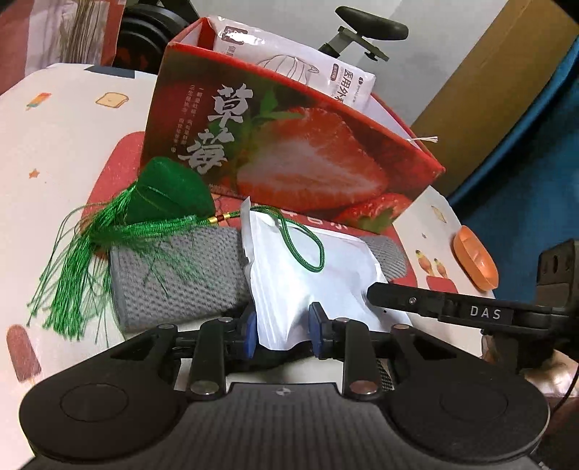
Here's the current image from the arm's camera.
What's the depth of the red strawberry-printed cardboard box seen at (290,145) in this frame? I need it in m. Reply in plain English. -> The distance between the lens and the red strawberry-printed cardboard box seen at (290,145) is 0.222 m.
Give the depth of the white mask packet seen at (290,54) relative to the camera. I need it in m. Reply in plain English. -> From the viewpoint of this photo, the white mask packet seen at (290,54) is 0.302 m away.
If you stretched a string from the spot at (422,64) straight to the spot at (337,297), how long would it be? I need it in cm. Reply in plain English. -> Measured in 3D, the distance from the spot at (422,64) to the spot at (337,297) is 89.5 cm.
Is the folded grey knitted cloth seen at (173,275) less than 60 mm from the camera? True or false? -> False.
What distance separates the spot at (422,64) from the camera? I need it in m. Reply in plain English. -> The spot at (422,64) appears at a camera distance of 0.661 m.
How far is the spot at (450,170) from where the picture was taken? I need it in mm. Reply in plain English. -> From where the picture was taken, the spot at (450,170) is about 769 mm away.
